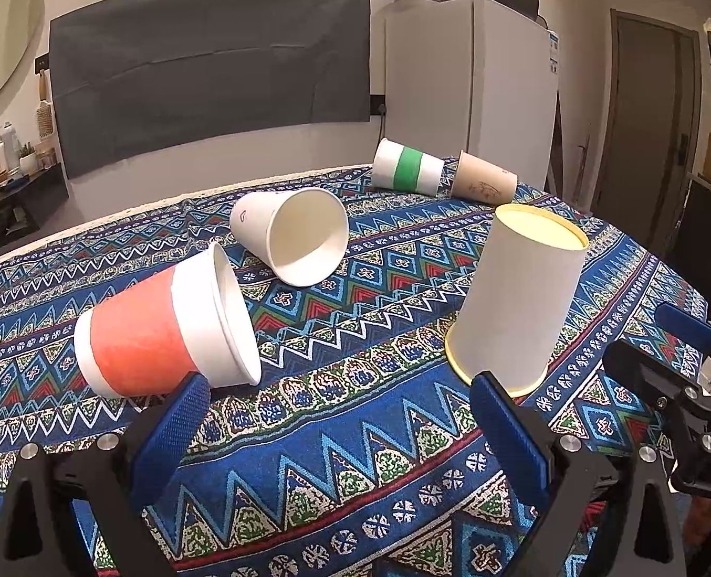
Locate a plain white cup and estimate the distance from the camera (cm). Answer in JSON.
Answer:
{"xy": [297, 235], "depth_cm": 25.3}

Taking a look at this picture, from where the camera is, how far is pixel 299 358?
184 millimetres

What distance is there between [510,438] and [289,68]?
118.6 cm

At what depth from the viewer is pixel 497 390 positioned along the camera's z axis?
3.73 inches

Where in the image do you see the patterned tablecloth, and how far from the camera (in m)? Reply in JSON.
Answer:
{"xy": [339, 440], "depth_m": 0.143}

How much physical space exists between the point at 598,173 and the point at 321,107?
2.590 m

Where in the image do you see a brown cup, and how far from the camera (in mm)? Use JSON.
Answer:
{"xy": [483, 182], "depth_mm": 394}

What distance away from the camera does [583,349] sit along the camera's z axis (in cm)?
19.4

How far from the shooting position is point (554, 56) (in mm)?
786

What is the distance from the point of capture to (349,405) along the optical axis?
0.162 metres

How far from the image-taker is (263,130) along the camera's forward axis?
100.2cm

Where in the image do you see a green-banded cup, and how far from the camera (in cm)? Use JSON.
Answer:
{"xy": [407, 164], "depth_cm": 40.3}

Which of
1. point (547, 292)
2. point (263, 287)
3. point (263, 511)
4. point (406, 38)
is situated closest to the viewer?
point (263, 511)

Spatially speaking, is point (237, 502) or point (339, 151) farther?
point (339, 151)

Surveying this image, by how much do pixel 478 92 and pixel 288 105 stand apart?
0.641 metres

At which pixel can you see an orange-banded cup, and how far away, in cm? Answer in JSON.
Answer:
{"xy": [166, 324], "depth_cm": 12.3}

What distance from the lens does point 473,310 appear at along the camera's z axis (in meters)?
0.167

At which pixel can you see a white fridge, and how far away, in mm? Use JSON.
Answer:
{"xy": [470, 88], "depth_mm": 782}

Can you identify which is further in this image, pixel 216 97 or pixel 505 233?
pixel 216 97

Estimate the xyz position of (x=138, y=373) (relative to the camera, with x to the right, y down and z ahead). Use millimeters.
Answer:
(-101, 41, 124)

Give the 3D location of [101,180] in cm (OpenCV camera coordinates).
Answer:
(-85.4, -36.8, 79.9)

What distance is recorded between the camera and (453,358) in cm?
18.8

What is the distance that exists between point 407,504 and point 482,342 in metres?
0.092
